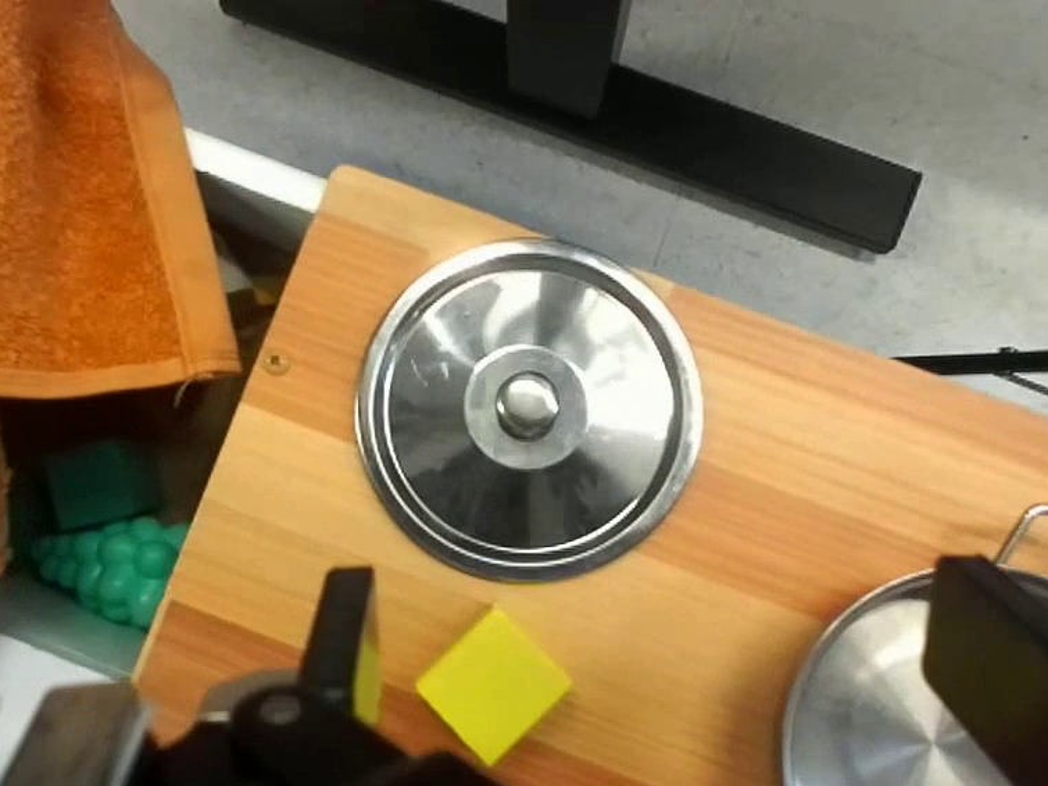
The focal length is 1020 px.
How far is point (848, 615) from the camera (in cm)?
30.2
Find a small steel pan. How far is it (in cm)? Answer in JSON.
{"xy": [886, 708], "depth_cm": 31.1}
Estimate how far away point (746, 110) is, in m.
0.89
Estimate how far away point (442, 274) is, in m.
0.31
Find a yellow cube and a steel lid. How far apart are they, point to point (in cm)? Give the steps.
Yellow cube: pixel (496, 688), depth ≈ 29.0 cm
Steel lid: pixel (529, 404), depth ≈ 31.0 cm
Difference across the image ≈ 8.3 cm
Depth difference = 31.0 - 29.0 = 2.0 cm
Total distance = √(difference across the image² + depth difference²) = √(8.3² + 2.0²) = 8.5 cm
